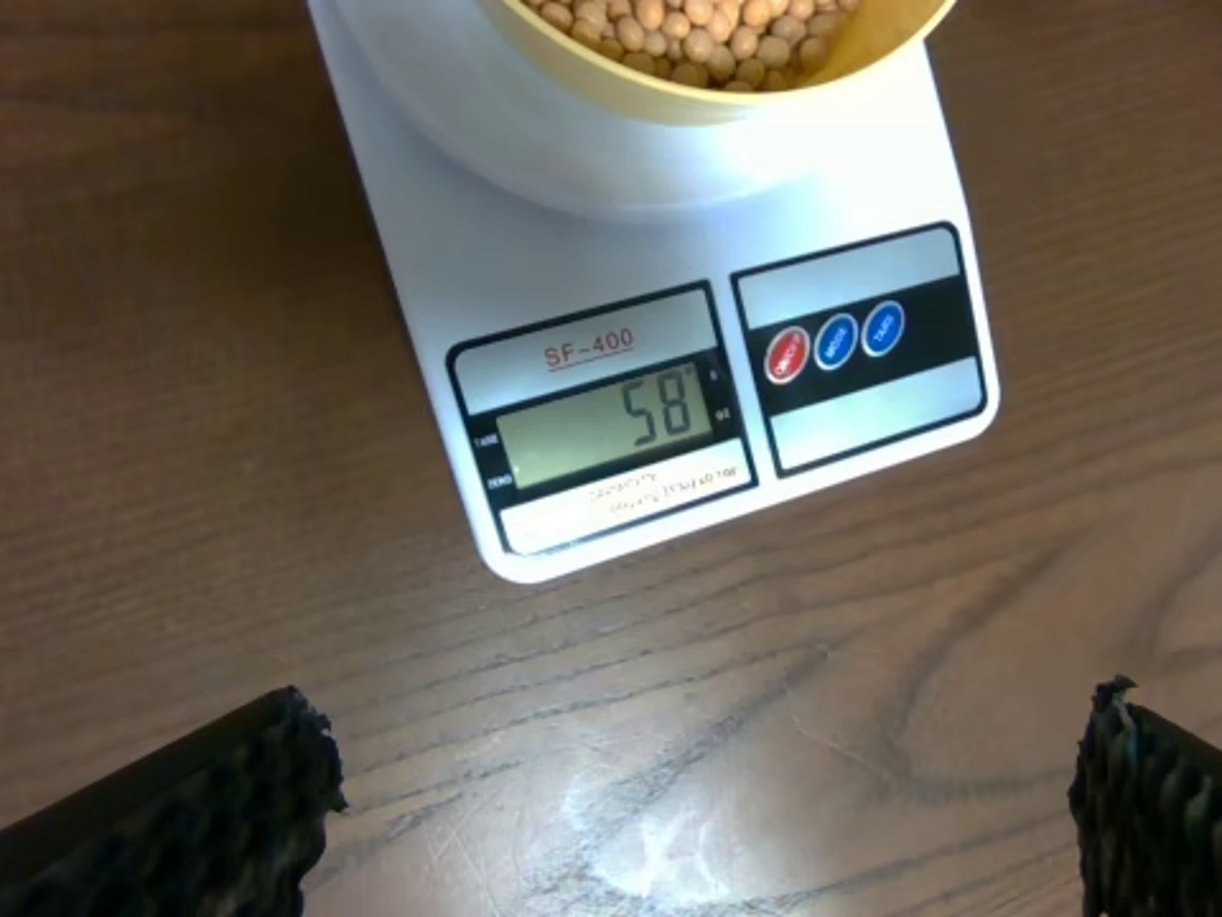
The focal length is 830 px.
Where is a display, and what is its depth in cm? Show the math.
Position in the image: (584, 431)
Endpoints: (507, 453), (703, 398)
Size in the image = sqrt((703 - 507)**2 + (453 - 398)**2) = 204 px
Physical size ~ 5.1 cm
Distance = focal length * physical size / size in the image = 830 * 5.1 / 204 = 20.8 cm
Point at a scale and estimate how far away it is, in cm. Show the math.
Position in the image: (691, 291)
Endpoints: (401, 298), (946, 131)
Size in the image = sqrt((946 - 401)**2 + (298 - 131)**2) = 570 px
Physical size ~ 15.1 cm
Distance = focal length * physical size / size in the image = 830 * 15.1 / 570 = 22.0 cm
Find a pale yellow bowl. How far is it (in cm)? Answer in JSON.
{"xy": [709, 105], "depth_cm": 14.9}
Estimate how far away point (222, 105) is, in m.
0.201
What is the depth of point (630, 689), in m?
0.229
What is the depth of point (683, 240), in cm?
20.7
